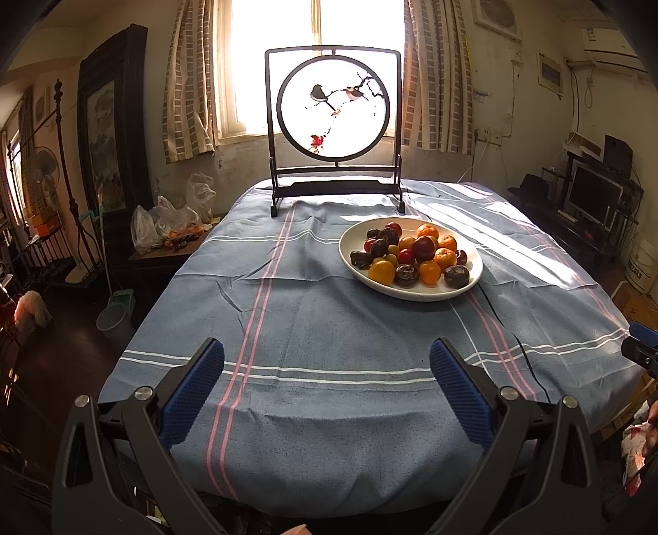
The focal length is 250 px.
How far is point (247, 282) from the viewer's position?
40.1cm

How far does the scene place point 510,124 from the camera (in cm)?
106.1

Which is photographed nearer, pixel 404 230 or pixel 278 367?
pixel 278 367

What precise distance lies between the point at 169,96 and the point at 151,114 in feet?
1.304

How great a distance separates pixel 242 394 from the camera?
0.235 m

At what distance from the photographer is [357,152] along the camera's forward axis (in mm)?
637

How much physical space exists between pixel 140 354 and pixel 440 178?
4.991 ft

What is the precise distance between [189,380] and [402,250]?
0.408 m

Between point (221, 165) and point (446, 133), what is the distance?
1.256 m

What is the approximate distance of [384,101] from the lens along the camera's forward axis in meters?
0.564

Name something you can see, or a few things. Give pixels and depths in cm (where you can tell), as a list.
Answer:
- monitor [592, 198]
- framed round bird screen [333, 119]: 57.9 cm
- white oval plate [412, 293]: 32.0 cm
- blue striped tablecloth [313, 329]: 32.0 cm

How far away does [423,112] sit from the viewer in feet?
3.205

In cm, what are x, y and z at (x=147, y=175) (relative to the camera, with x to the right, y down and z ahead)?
(-114.2, -60.6, 123.9)

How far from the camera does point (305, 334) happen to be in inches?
12.39

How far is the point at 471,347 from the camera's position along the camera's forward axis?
0.897 feet

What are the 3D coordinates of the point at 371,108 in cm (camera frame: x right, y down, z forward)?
(12.2, -43.5, 57.3)

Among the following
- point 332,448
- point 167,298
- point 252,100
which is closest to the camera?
point 332,448
